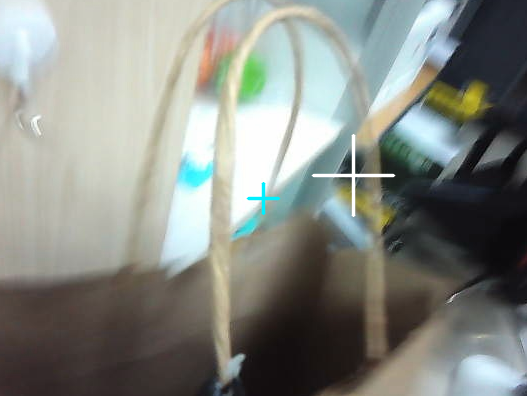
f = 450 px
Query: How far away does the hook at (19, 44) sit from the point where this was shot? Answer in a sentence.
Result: The hook at (19, 44) has a depth from the camera of 18.0 cm.
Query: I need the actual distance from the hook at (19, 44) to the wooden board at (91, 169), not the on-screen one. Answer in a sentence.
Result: The distance of the hook at (19, 44) from the wooden board at (91, 169) is about 8.6 cm.
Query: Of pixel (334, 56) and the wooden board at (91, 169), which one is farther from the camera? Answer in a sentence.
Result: Between the wooden board at (91, 169) and pixel (334, 56), the one lying at greater depth is pixel (334, 56).
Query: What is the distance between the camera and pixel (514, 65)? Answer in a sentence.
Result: Pixel (514, 65) sits 144.2 cm from the camera.
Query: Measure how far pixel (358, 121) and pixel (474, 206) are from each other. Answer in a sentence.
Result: A string stretched from pixel (358, 121) to pixel (474, 206) would measure 54.3 cm.
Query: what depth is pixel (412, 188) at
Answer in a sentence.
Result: Pixel (412, 188) lies at roughly 30.3 cm from the camera.
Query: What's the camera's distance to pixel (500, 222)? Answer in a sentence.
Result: Pixel (500, 222) has a depth from the camera of 28.8 cm.
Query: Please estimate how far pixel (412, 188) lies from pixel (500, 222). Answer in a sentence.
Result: In the real scene, pixel (412, 188) and pixel (500, 222) are separated by 5.8 cm, point to point.
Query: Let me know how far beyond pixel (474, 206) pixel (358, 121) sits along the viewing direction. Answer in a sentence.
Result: With pixel (474, 206) set to zero depth, pixel (358, 121) sits at 52.3 cm.
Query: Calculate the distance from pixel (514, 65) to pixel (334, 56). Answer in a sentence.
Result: The real-world distance between pixel (514, 65) and pixel (334, 56) is approximately 97.4 cm.
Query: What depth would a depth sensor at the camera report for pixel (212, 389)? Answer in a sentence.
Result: The distance from the camera to pixel (212, 389) comes out to 8.8 cm.
